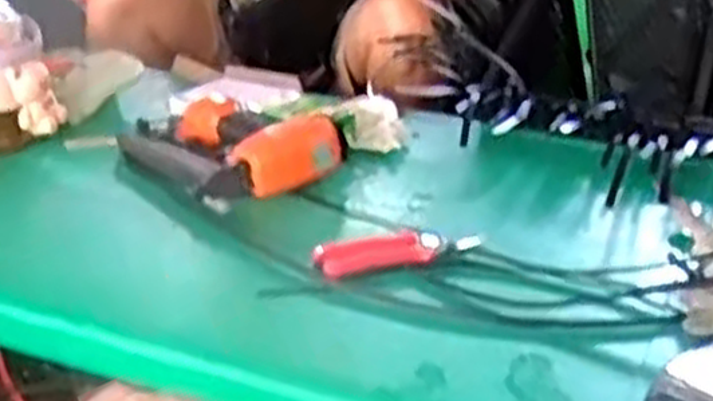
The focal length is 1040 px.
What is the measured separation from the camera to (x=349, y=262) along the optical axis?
876 mm

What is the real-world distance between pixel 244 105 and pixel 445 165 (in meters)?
0.234

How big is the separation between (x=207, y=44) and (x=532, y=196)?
3.101 ft

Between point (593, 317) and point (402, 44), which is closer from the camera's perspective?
point (593, 317)

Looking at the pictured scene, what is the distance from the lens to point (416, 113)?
122.5cm

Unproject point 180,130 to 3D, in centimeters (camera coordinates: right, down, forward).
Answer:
(-19.1, -7.6, 113.2)

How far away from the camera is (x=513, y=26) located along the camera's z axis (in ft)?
4.198

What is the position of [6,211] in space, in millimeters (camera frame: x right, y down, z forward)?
(-342, 10, 1025)

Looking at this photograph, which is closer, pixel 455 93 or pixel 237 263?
pixel 237 263

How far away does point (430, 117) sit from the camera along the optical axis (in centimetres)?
121.9

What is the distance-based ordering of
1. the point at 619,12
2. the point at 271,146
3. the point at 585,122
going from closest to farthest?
the point at 271,146
the point at 585,122
the point at 619,12

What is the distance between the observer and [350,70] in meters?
1.823

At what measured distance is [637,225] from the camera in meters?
1.034

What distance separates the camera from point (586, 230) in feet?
3.437

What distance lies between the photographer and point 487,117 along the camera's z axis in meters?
1.168

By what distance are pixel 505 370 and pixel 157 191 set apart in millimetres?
447

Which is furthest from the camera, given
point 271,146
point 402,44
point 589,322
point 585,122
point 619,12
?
point 619,12

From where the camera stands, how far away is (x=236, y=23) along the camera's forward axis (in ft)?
6.116

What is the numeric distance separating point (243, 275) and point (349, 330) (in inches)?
4.65

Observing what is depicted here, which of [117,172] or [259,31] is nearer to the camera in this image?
[117,172]

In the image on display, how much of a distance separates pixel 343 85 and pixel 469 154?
0.742 meters

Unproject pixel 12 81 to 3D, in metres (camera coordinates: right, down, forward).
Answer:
(-0.357, -0.124, 1.088)

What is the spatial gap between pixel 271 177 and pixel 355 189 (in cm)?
9.1
